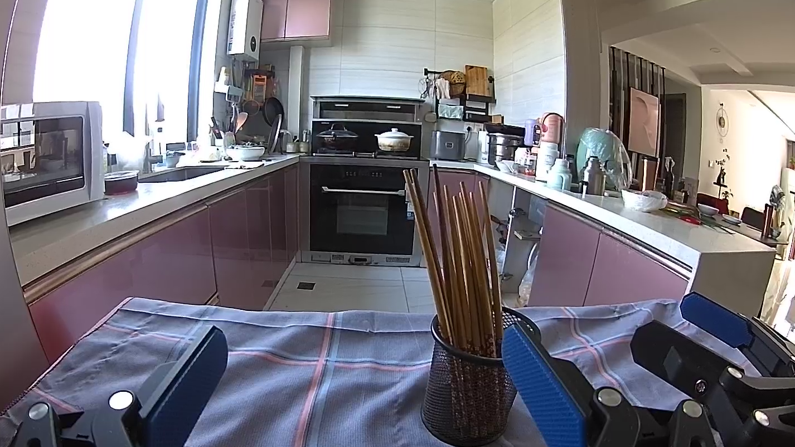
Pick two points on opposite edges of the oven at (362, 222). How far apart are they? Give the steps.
Physical span ≈ 78.1 cm
Edge pixels: (361, 263), (364, 158)
Apparent span = √((364 − 361)² + (263 − 158)²) = 105 px
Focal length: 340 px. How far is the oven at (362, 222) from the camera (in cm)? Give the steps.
Depth = focal length × physical span ÷ apparent span = 340 × 78.1 ÷ 105 = 252.9 cm
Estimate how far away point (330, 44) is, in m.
2.612
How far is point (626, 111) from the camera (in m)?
2.716
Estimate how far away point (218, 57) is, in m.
2.040
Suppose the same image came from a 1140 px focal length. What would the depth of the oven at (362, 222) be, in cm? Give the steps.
Depth = focal length × physical span ÷ apparent span = 1140 × 78.1 ÷ 105 = 847.9 cm
